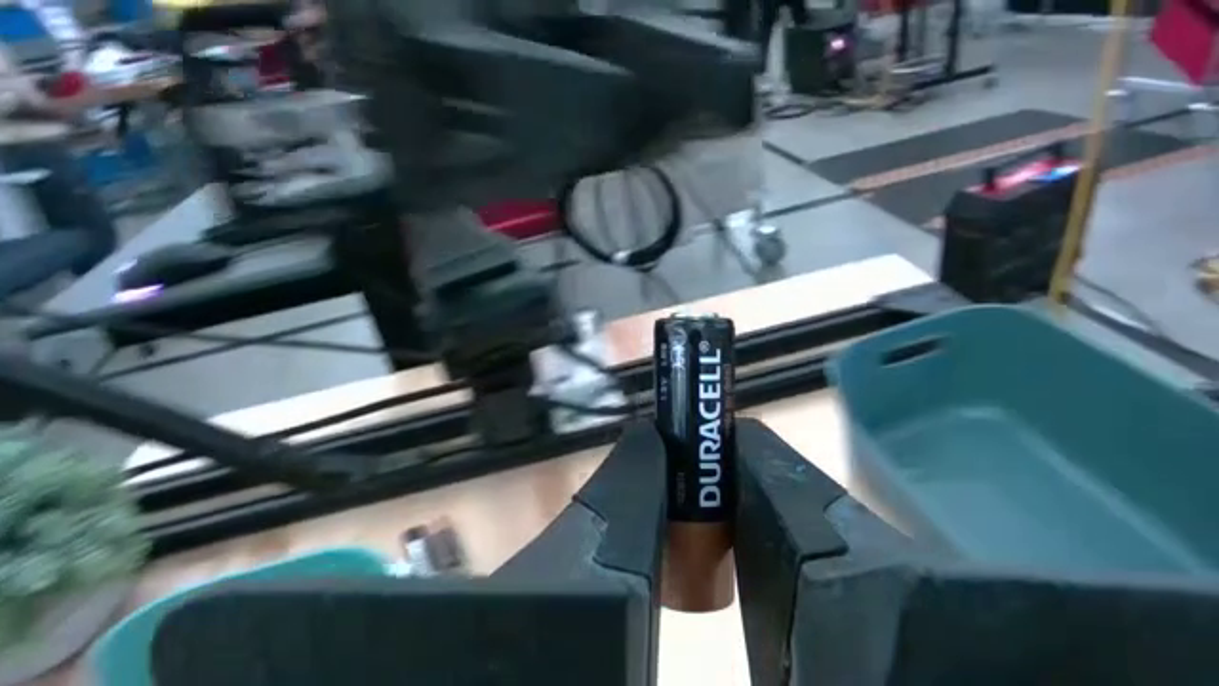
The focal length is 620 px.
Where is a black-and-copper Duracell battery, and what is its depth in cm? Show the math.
Position in the image: (692, 353)
Edges: (693, 316), (698, 610)
Size in the image = √((698 − 693)² + (610 − 316)²) = 294 px
Actual size ≈ 4.4 cm
Depth = focal length × actual size ÷ size in the image = 620 × 4.4 ÷ 294 = 9.3 cm
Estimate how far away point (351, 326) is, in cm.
78.6
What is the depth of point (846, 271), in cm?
62.7
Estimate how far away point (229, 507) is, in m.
0.45
